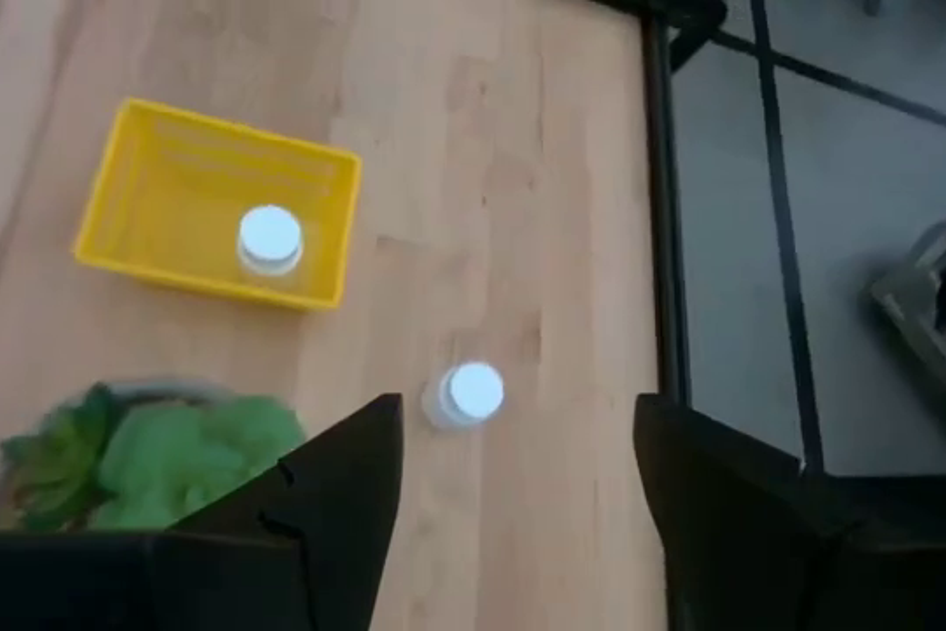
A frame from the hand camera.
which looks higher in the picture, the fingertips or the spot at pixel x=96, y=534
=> The fingertips are higher in the picture.
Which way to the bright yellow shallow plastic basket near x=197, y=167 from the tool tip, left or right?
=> Should be left.
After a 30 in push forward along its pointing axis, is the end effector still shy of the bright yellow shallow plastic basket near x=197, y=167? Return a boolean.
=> false
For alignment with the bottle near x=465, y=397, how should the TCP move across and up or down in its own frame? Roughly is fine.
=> The gripper should go 1 cm left and 12 cm down.
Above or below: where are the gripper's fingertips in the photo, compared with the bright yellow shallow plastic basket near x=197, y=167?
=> In the photo, the gripper's fingertips are below the bright yellow shallow plastic basket near x=197, y=167.
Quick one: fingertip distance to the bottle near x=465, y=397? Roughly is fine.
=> Roughly 25 cm.
